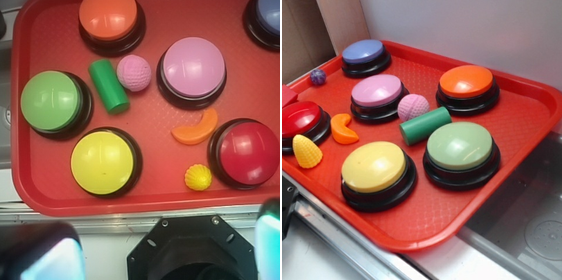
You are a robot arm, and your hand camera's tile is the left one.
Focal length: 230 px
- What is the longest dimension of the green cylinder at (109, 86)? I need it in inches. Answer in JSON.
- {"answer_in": 2.5}
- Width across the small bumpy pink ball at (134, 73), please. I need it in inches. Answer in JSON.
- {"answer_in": 1.6}
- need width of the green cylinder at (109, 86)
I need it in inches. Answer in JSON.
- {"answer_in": 1.0}
